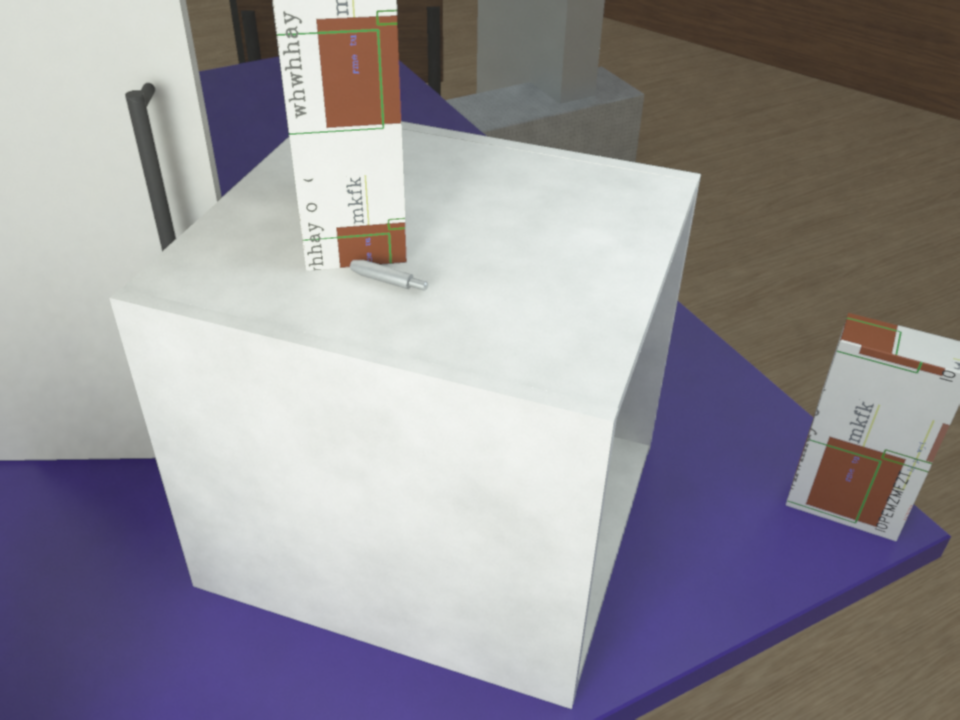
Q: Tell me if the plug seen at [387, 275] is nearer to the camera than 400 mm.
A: no
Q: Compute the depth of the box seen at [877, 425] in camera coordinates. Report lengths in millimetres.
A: The camera sees the box seen at [877, 425] at a depth of 698 mm.
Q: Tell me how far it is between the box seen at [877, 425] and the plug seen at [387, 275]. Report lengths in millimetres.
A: From the box seen at [877, 425] to the plug seen at [387, 275] it is 389 mm.
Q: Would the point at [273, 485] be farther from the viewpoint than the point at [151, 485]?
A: no
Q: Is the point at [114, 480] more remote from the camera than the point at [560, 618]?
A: yes
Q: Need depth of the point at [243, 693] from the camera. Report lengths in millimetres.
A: The distance between the lens and the point at [243, 693] is 645 mm.
